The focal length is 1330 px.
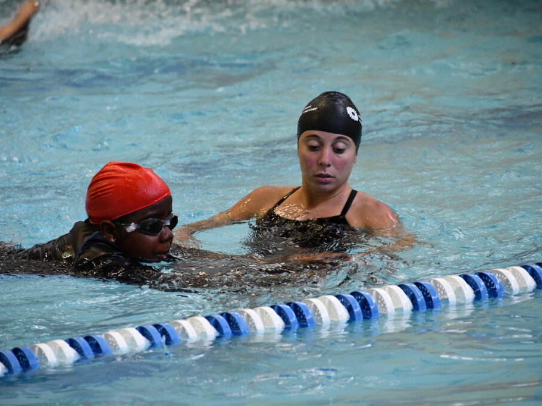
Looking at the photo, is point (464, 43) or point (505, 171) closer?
point (505, 171)

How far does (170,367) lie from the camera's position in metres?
6.16

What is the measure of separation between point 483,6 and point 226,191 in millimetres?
15346

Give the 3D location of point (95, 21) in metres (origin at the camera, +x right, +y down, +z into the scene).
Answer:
(-3.64, -3.77, 27.65)

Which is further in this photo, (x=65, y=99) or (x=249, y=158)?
(x=65, y=99)

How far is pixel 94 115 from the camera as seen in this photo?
1735 cm

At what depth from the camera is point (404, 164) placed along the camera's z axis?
13.6 m

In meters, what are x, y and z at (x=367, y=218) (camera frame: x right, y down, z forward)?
(0.65, 0.10, 9.01)

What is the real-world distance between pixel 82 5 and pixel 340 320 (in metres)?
23.3

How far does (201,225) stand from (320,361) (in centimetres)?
389

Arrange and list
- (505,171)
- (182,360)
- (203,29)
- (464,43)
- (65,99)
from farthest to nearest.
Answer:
1. (203,29)
2. (464,43)
3. (65,99)
4. (505,171)
5. (182,360)

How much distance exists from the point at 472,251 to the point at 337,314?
8.07ft

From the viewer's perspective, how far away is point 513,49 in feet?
70.5

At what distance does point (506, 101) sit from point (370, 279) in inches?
385

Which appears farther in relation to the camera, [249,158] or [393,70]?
[393,70]

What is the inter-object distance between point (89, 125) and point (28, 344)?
10.1 m

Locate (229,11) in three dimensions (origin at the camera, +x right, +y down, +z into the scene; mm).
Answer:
(-902, -4150, 28857)

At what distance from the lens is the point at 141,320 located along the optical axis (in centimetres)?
719

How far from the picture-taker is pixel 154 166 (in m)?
14.2

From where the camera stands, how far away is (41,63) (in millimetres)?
22553

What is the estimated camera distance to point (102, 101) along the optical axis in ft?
60.7

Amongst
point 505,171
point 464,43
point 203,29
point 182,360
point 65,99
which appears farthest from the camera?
point 203,29

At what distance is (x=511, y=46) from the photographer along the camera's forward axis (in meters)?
21.8
